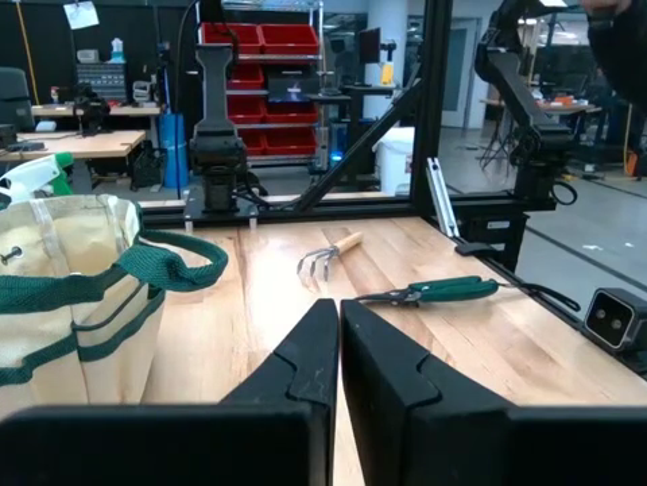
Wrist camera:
Question: Side offset from my fingertips to the bag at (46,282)?
Answer: left: 139 millimeters

Question: Please tell me the depth of the bag as seen from the camera.
Answer: 219 millimeters

